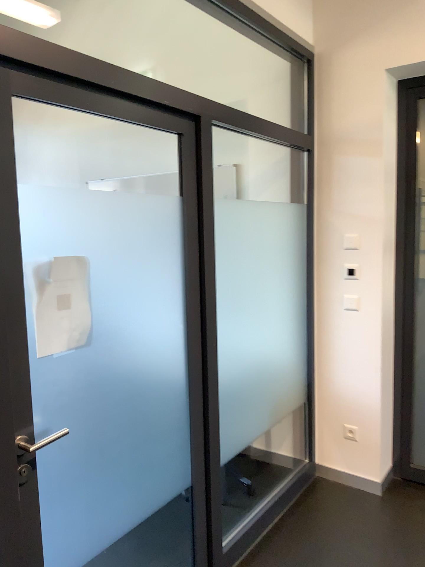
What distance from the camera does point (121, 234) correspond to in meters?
1.64

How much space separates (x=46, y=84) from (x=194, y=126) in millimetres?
687

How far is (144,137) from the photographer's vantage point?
362 centimetres

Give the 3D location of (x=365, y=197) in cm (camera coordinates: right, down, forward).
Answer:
(88, -46, 271)

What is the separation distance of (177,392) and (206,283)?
1.52 ft

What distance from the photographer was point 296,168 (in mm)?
2904

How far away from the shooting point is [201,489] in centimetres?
200

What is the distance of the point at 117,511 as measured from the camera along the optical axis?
166 cm

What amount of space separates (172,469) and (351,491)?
1460mm

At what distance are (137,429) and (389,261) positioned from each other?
1796 millimetres

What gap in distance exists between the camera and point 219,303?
2.09 meters

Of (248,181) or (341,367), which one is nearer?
(341,367)

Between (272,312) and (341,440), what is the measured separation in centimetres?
101

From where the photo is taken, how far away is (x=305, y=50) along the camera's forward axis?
9.06 feet

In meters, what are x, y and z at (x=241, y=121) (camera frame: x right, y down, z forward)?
(0.13, -0.70, 2.13)

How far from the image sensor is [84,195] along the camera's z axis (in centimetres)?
150

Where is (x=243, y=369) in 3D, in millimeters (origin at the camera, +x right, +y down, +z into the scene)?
(155, 450, 2297)

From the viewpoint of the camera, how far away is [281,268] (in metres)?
2.86

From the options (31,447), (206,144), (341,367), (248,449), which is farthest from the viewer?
(248,449)

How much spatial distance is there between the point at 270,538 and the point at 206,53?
9.92 feet

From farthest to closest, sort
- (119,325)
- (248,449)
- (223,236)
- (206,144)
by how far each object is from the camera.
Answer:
(248,449) → (223,236) → (206,144) → (119,325)

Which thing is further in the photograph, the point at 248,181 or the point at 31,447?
the point at 248,181

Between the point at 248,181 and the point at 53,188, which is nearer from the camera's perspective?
the point at 53,188
